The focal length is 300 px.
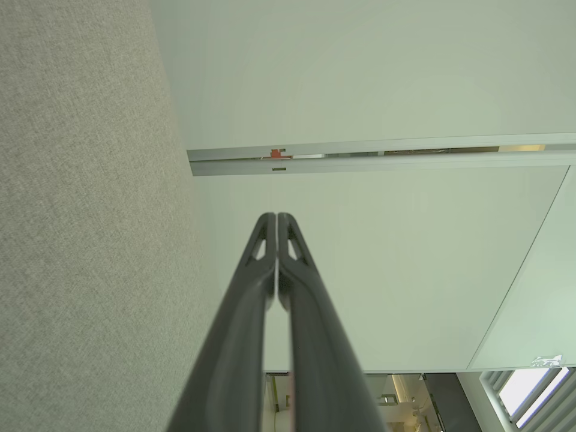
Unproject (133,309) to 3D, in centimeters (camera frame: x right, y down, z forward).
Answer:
(-13.7, 8.4, 25.1)

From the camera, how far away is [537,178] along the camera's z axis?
756 mm

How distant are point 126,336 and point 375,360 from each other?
1.198 metres

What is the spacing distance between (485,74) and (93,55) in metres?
0.729

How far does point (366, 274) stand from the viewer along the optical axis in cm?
95.7

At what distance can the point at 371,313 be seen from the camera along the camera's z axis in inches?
41.84

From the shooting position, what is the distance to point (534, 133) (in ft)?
2.274

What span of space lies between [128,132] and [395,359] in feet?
4.257

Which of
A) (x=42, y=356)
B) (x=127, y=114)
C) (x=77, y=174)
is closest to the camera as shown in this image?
(x=42, y=356)

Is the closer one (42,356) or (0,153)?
(0,153)

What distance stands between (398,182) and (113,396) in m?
0.734

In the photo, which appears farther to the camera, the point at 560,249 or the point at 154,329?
the point at 560,249

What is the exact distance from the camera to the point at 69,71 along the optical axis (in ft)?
0.585

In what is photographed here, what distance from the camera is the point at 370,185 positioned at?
2.557ft

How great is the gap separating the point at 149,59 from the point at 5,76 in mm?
181

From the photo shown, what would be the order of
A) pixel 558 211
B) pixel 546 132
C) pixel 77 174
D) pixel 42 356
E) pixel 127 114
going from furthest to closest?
pixel 558 211 → pixel 546 132 → pixel 127 114 → pixel 77 174 → pixel 42 356

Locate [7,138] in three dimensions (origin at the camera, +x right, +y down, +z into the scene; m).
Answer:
(-0.147, -0.041, 0.137)

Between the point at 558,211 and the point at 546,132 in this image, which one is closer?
the point at 546,132

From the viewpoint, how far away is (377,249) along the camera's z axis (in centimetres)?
89.9

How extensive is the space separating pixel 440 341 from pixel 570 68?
37.07 inches

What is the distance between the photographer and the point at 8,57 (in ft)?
0.445

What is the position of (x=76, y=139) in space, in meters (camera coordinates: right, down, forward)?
(-0.144, -0.052, 0.185)

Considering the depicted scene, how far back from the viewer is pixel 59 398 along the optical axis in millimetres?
171
